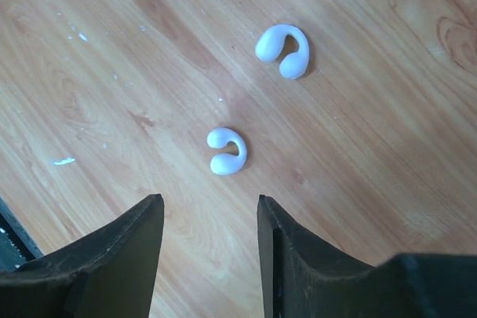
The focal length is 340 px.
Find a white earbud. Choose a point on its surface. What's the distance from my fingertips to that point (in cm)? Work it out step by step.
Where the fingertips would meet: at (205, 203), depth: about 14.9 cm
White earbud: at (228, 162), depth: about 19.9 cm
Forward = object depth - fingertip depth = 19.9 - 14.9 = 5.0 cm
Right of the fingertips: about 1.1 cm
Down from the fingertips: about -1.8 cm
Distance = sqrt(forward^2 + right^2 + down^2) = sqrt(5.0^2 + 1.1^2 + (-1.8)^2) = 5.4 cm
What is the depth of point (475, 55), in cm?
14.0
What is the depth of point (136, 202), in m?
0.257
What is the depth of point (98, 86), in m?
0.243
